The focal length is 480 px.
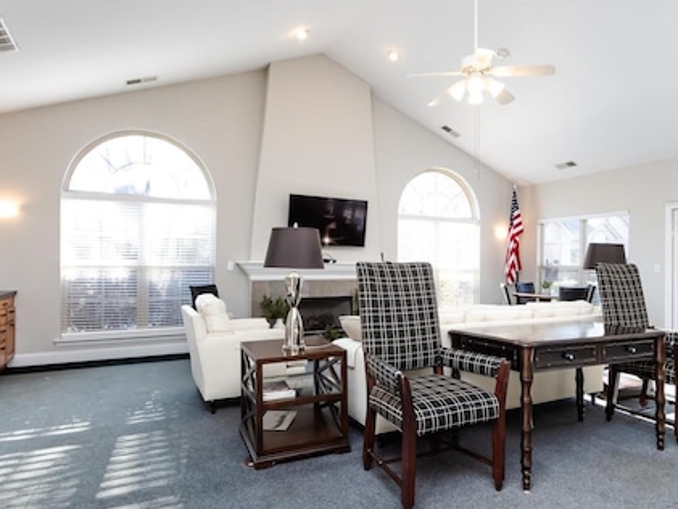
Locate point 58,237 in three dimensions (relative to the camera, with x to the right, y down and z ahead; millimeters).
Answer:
(-3277, -199, 6008)

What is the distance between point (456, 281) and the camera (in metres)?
8.44

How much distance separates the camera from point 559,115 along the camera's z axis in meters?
6.24

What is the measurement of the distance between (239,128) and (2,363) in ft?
12.6

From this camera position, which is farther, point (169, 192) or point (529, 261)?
point (529, 261)

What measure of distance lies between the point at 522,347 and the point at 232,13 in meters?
4.04

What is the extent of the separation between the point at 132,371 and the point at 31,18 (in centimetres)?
358

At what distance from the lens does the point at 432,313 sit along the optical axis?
3055 mm

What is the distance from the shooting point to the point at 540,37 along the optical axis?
201 inches

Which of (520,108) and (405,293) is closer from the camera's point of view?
(405,293)

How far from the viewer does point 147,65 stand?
17.9 feet

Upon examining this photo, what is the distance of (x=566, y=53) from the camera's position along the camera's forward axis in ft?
17.0

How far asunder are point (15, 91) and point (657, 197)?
7.77 m

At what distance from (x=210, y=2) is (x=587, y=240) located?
6387 millimetres

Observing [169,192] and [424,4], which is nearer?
[424,4]

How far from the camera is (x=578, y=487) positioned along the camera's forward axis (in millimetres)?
2554

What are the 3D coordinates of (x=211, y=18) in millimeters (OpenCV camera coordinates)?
(-1177, -2224, 4682)

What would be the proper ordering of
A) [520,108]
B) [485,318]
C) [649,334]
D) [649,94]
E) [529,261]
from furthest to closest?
[529,261], [520,108], [649,94], [485,318], [649,334]

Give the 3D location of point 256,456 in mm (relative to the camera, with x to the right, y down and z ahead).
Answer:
(-484, 1223, 2973)

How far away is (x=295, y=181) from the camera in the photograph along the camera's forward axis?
6891mm

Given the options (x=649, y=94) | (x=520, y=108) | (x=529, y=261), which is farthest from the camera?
(x=529, y=261)

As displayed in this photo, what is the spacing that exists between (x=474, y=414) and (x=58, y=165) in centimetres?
567

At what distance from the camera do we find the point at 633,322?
3735mm
